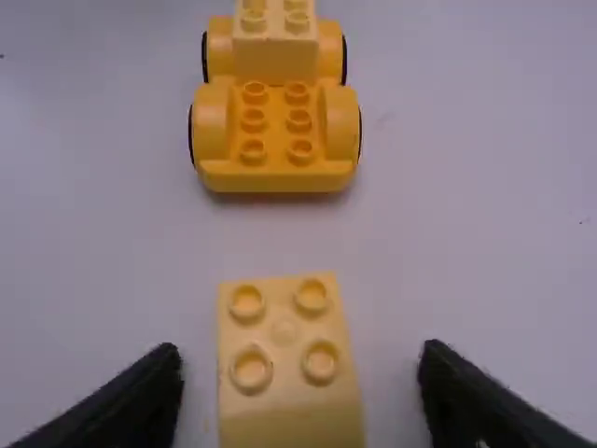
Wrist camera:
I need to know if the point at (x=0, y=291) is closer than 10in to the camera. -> Yes.
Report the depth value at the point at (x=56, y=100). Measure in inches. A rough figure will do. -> 7
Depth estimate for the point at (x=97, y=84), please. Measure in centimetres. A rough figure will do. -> 18
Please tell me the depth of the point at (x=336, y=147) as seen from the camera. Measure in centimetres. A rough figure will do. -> 12
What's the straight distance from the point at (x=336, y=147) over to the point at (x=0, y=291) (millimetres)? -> 118
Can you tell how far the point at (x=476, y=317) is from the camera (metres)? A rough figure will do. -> 0.12
